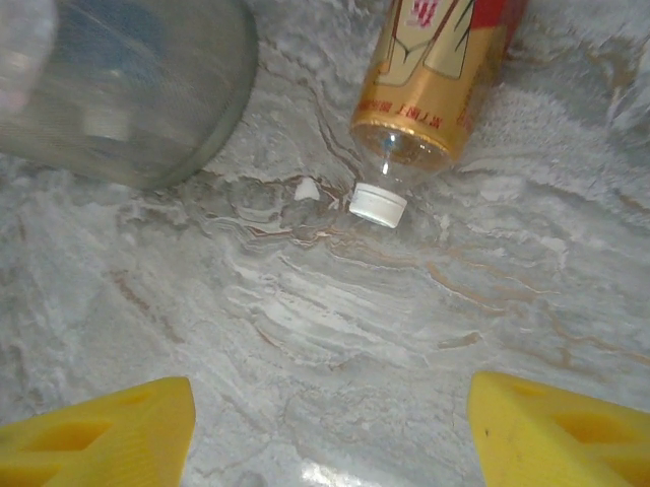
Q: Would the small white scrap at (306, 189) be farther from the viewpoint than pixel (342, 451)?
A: Yes.
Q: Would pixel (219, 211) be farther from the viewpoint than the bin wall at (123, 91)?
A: Yes.
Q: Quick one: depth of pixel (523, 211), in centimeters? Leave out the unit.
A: 22.2
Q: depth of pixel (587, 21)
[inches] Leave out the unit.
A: 8.8
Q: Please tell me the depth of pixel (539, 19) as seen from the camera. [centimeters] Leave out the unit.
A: 23.5
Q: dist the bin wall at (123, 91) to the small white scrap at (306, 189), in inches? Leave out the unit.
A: 5.3
